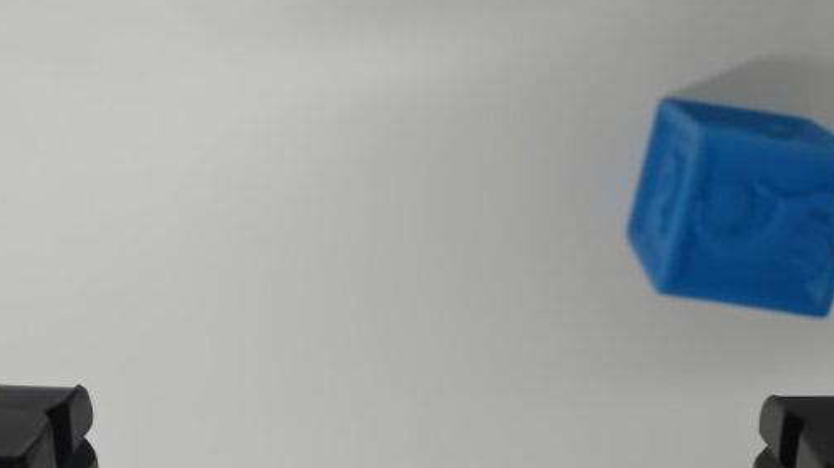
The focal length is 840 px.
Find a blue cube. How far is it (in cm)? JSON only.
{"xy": [752, 197], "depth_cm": 25.4}
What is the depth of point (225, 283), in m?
0.32
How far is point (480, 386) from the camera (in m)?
0.33
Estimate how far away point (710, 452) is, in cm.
33.8
